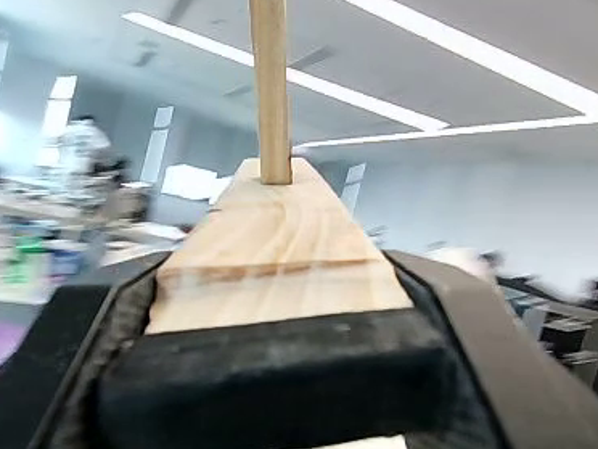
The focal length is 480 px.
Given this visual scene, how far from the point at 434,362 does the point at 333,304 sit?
1.5cm

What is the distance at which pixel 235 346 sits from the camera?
0.061m

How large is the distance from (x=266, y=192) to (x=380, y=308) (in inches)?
1.90

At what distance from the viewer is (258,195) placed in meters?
0.109

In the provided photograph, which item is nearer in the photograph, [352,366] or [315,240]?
[352,366]

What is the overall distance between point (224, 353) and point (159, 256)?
0.096ft

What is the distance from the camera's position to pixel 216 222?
0.097 m

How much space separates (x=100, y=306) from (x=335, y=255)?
0.037 metres

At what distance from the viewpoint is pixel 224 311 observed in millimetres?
69

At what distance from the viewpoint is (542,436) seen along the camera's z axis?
5.1 cm

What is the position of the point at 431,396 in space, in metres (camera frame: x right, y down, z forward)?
(0.017, 0.022, 0.062)

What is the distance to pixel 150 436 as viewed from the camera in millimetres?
57

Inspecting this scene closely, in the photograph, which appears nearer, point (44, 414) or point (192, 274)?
point (44, 414)

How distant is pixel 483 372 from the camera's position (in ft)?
0.190

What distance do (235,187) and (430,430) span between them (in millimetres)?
72

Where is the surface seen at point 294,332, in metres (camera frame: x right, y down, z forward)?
(-0.001, 0.014, 0.063)

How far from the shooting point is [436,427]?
63mm

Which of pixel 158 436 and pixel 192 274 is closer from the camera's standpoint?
pixel 158 436

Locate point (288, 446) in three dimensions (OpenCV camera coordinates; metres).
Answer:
(-0.001, 0.028, 0.060)

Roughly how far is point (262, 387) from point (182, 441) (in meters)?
0.012

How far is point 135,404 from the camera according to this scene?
5.7cm
